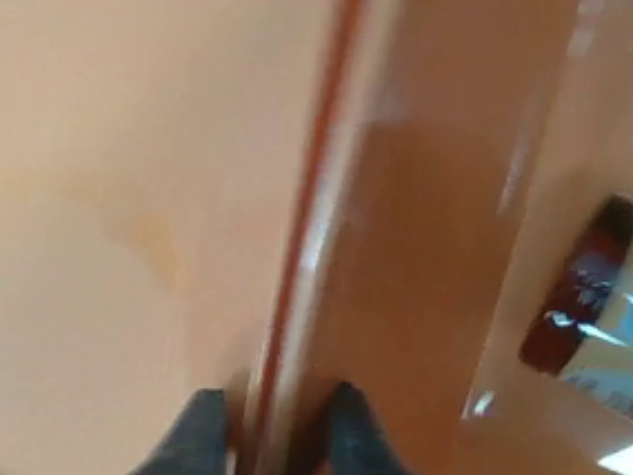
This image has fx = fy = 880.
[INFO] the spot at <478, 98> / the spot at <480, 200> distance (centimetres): 2.1
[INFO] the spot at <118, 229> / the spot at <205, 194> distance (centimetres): 2.5
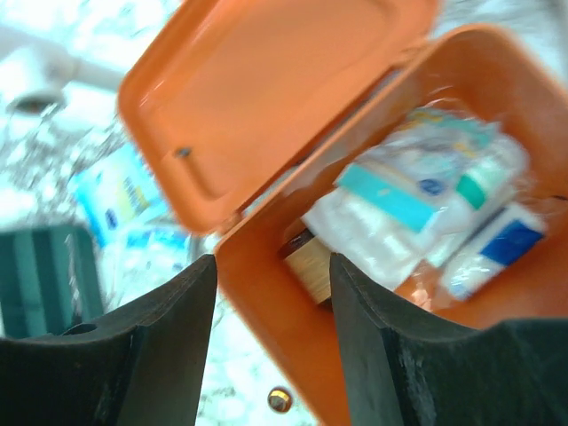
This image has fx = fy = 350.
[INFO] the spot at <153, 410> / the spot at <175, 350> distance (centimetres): 1.6
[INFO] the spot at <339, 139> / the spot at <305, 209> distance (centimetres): 10.2
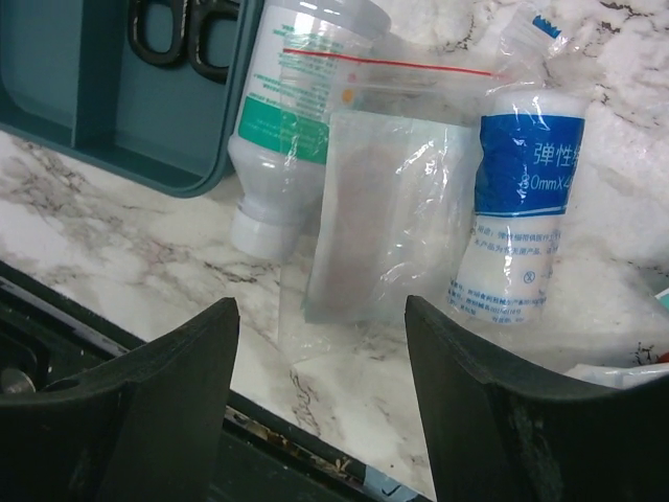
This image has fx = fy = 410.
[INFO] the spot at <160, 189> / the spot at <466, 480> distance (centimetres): 15.9
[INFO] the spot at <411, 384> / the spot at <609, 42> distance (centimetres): 16.4
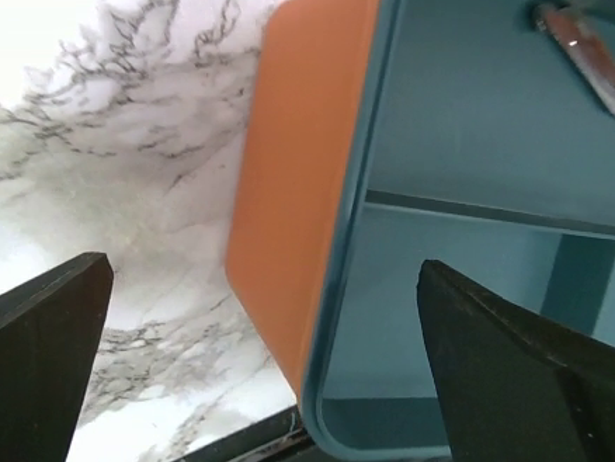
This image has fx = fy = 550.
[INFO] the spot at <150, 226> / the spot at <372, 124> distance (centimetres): 15.0
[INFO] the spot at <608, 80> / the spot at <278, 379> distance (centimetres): 21.4
